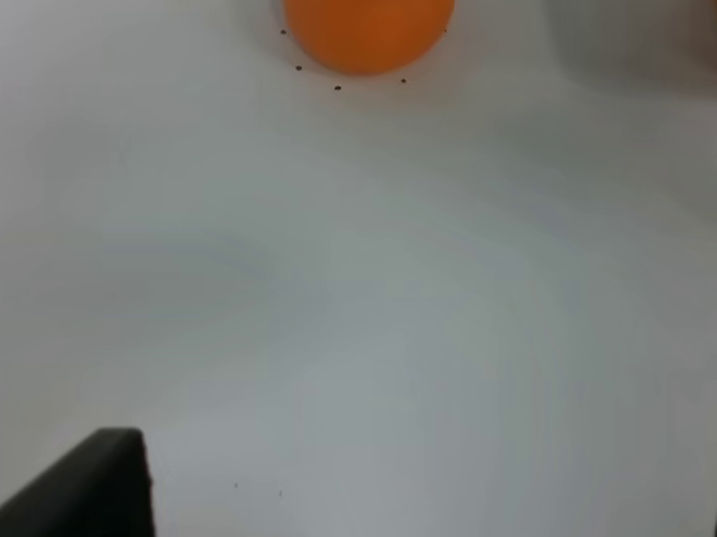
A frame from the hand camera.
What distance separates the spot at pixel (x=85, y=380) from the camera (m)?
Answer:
0.394 metres.
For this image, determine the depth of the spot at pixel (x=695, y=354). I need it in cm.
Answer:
39.6 centimetres.
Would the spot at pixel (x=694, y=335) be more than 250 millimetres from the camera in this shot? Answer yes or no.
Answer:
Yes.
